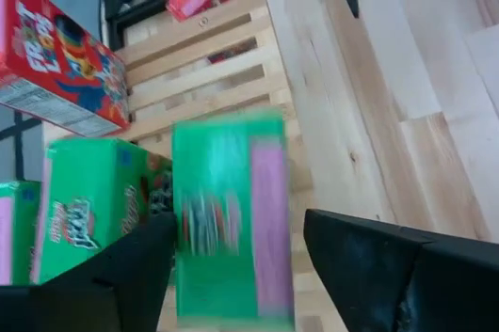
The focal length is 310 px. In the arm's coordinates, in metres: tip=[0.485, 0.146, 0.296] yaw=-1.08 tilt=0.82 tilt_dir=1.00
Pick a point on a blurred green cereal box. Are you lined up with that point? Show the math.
Blurred green cereal box: pixel (231, 226)
Going straight down, the gripper lands at: (238, 225)
Error right in the picture ≈ -0.002 m
Error up in the picture ≈ -0.001 m
Picture right, in the arm's axes = (cos(yaw), sin(yaw)) = (cos(-1.08), sin(-1.08)) = (0.471, -0.882)
Picture up, in the arm's axes = (-sin(yaw), cos(yaw)) = (0.882, 0.471)
Move = error right · picture right + error up · picture up = -0.002 · (0.471, -0.882) + (-0.001) · (0.882, 0.471) = (-0.002, 0.001) m
Target = tip + move = (0.485, 0.146) + (-0.002, 0.001) = (0.483, 0.147) m
Length of the move = √((-0.002)² + 0.001²) = 0.002 m
Lined up (within 0.02 m)? 0.002 < 0.02, so yes
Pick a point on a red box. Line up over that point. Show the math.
Red box: pixel (48, 66)
Going straight down, the gripper lands at: (238, 225)
Error right in the picture ≈ -0.132 m
Error up in the picture ≈ 0.116 m
Picture right, in the arm's axes = (cos(yaw), sin(yaw)) = (cos(-1.08), sin(-1.08)) = (0.471, -0.882)
Picture up, in the arm's axes = (-sin(yaw), cos(yaw)) = (0.882, 0.471)
Move = error right · picture right + error up · picture up = -0.132 · (0.471, -0.882) + 0.116 · (0.882, 0.471) = (0.040, 0.171) m
Target = tip + move = (0.485, 0.146) + (0.040, 0.171) = (0.525, 0.317) m
Length of the move = √(0.040² + 0.171²) = 0.176 m
Lined up before moving (within 0.02 m)? 0.176 ≥ 0.02, so no
